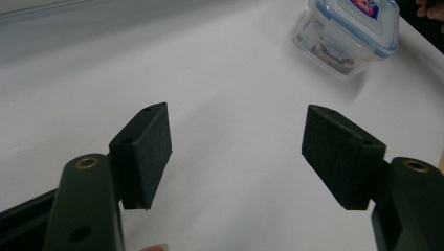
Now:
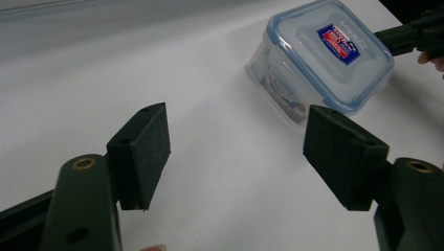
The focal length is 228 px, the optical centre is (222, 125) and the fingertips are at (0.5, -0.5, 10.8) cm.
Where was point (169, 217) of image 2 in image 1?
[170, 216]
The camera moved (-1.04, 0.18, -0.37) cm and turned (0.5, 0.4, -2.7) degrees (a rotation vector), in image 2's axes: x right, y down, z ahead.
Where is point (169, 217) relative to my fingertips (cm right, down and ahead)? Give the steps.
Same point in image 1: (170, 216)
Lens distortion: small
Without the rotation = (170, 216) rotated by (-0.5, -0.4, 2.7) degrees = (164, 216)
Shift in x = 164 − 169 = -5 px, too small to triangulate
Depth by eye ≈ 13.0 cm
Right of the camera = (x − centre x) × depth / focal length = (169 − 222) × 13.0 / 228 = -3.0 cm
Down from the camera = (y − centre y) × depth / focal length = (217 − 125) × 13.0 / 228 = 5.2 cm
From the fingertips = (right, down, depth) − fingertips = (-3.0, 5.2, 13.0) − (0.5, -0.5, 10.8) = (-3.5, 5.7, 2.2) cm
Would closing now pinch that exact spot? no
